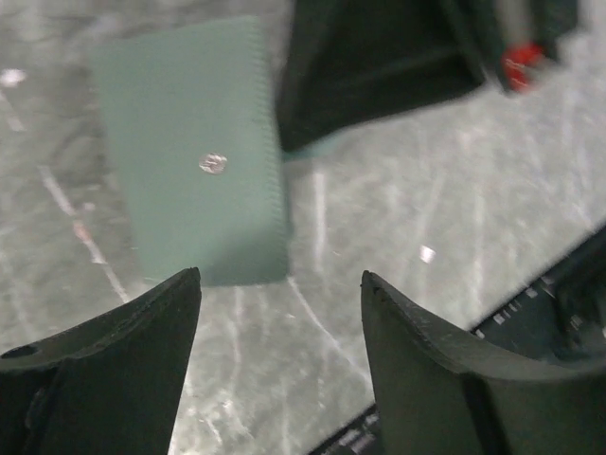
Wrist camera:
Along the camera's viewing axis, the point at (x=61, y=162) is 18.0 cm out.
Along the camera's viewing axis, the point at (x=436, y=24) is 12.1 cm out.
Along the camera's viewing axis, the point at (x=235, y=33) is 15.0 cm out.
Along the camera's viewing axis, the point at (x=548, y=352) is 33.9 cm out.
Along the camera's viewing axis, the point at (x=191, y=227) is 17.2 cm out.
